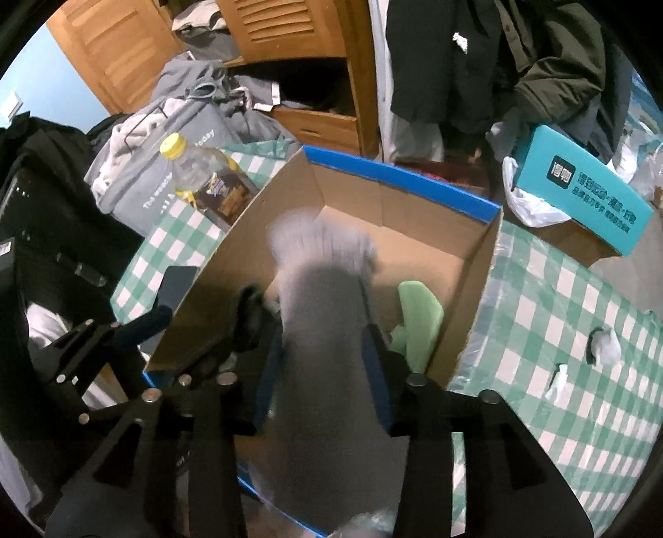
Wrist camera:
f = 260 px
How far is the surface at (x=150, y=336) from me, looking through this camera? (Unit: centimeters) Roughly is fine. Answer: 15cm.
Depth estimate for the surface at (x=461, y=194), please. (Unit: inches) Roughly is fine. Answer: 8in.
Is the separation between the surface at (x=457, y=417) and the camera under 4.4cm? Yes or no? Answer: No.
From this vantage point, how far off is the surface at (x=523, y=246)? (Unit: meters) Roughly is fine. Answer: 0.25m.
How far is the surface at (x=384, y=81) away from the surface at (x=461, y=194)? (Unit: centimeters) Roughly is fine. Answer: 45cm.
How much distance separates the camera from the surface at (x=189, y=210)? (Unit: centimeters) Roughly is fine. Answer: 44cm.
